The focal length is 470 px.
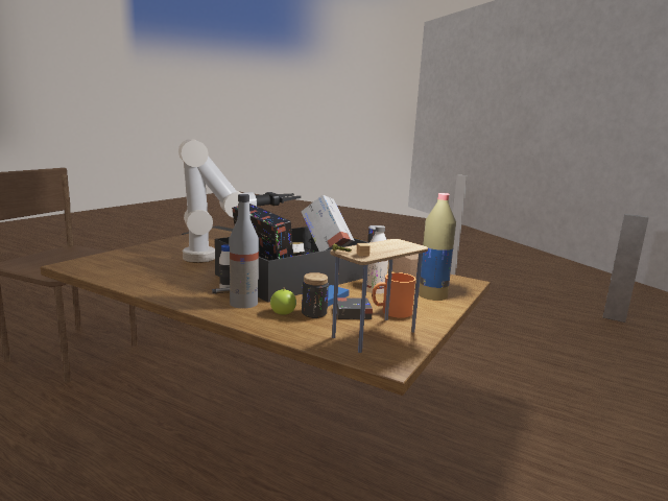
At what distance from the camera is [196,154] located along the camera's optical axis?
155.9cm

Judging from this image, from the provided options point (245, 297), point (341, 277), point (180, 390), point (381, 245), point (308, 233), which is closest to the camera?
point (381, 245)

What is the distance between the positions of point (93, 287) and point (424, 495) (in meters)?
1.20

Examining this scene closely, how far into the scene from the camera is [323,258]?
142.4cm

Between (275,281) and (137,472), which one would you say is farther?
(137,472)

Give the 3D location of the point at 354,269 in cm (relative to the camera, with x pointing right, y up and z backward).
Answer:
(6.6, -6.3, -152.9)

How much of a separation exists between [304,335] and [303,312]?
11.6 centimetres

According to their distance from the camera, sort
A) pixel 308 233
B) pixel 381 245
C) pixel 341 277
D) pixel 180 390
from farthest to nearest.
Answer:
pixel 180 390 → pixel 308 233 → pixel 341 277 → pixel 381 245

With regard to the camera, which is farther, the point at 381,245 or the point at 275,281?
the point at 275,281

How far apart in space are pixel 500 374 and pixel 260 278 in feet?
4.80

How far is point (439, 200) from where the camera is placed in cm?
135.7

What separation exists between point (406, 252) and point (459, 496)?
2.976 ft

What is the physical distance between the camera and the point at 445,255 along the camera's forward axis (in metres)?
1.36

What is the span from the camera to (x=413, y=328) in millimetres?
1170

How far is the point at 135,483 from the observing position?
4.851 ft

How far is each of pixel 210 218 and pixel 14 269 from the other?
1.01 m

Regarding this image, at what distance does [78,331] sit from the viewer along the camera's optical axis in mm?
2487

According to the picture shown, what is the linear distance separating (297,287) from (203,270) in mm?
379

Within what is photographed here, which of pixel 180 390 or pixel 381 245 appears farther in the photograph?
pixel 180 390

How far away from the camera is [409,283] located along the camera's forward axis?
1240mm

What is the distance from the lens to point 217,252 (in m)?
1.50

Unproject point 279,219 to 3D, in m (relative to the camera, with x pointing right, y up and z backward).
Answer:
(-0.158, 0.089, -1.359)

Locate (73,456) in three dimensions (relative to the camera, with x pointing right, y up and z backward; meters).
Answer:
(-0.872, -0.690, -1.582)
